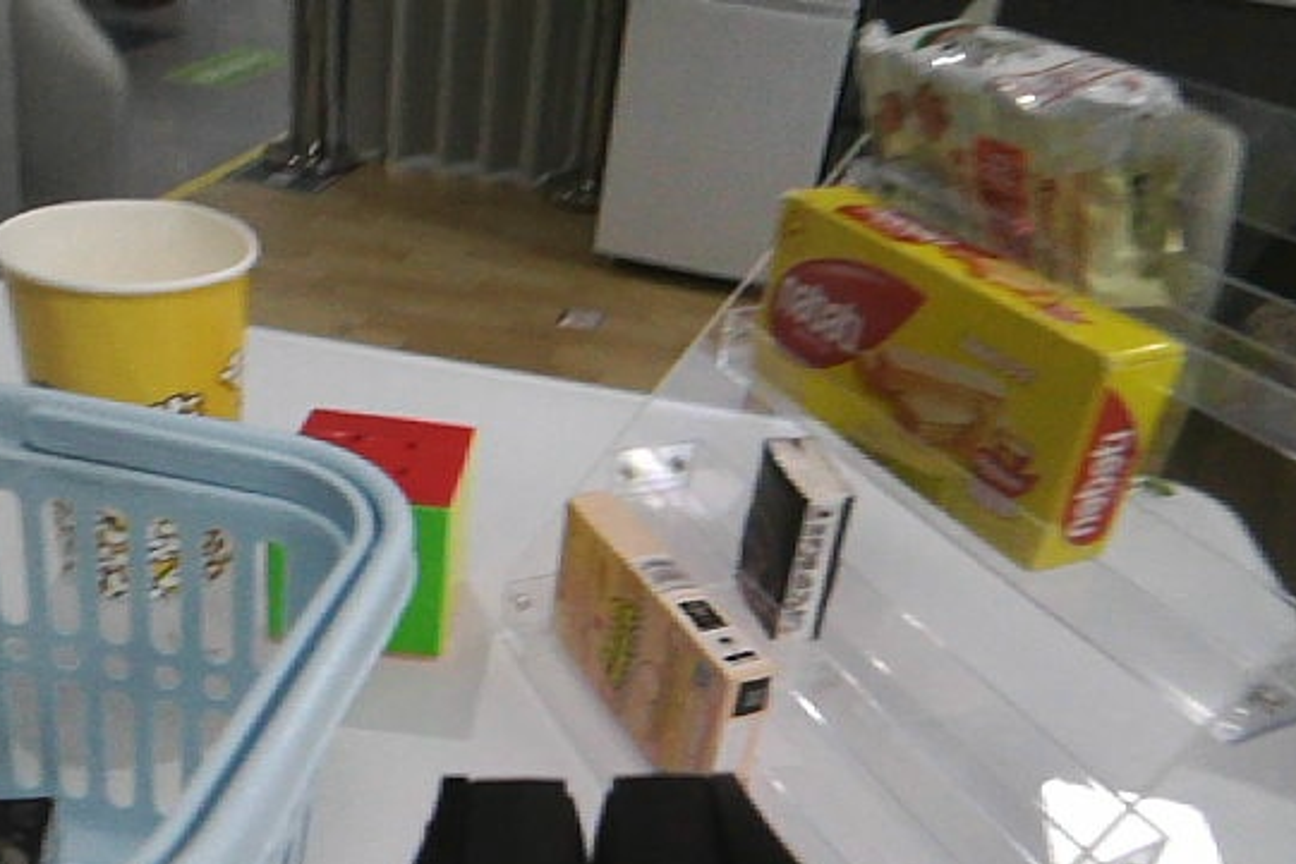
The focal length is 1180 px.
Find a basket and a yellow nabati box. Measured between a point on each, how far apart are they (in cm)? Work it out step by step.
Basket: at (120, 611), depth ≈ 42.7 cm
Yellow nabati box: at (1014, 396), depth ≈ 44.0 cm
Gap across the image ≈ 33.6 cm
Depth gap = 44.0 - 42.7 = 1.3 cm
Straight-line distance = sqrt(gap across the image^2 + depth gap^2) = sqrt(33.6^2 + 1.3^2) = 33.6 cm
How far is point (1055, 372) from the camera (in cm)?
42.2
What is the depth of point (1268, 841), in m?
0.556
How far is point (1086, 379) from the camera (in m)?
0.411
